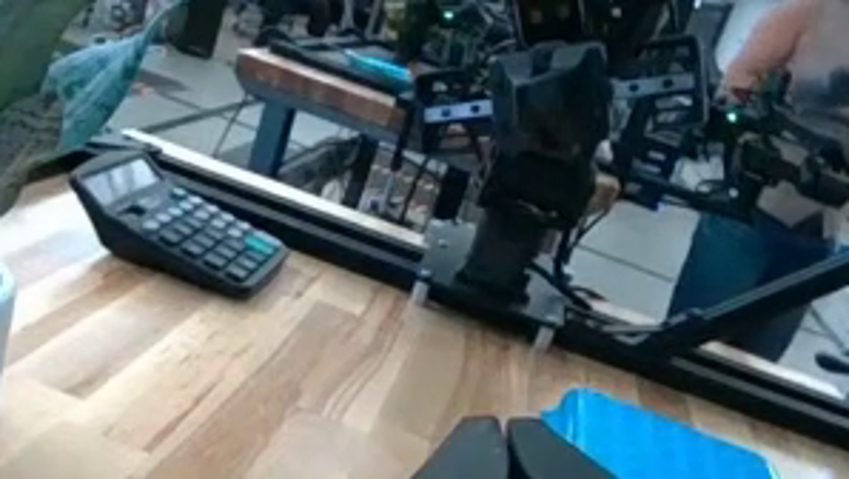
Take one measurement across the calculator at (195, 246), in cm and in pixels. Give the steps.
Physical size ≈ 15.6 cm
Opposite edges: (79, 168), (259, 289)
Size in the image = √((259 - 79)² + (289 - 168)²) = 217 px
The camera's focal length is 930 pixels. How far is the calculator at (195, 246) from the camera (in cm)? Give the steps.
Depth = focal length · physical size / size in the image = 930 · 15.6 / 217 = 66.9 cm
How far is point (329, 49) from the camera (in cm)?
208.9
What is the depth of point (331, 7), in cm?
472.5
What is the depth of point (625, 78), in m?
0.639
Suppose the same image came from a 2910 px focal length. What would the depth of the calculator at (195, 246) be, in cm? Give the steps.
Depth = focal length · physical size / size in the image = 2910 · 15.6 / 217 = 209.2 cm
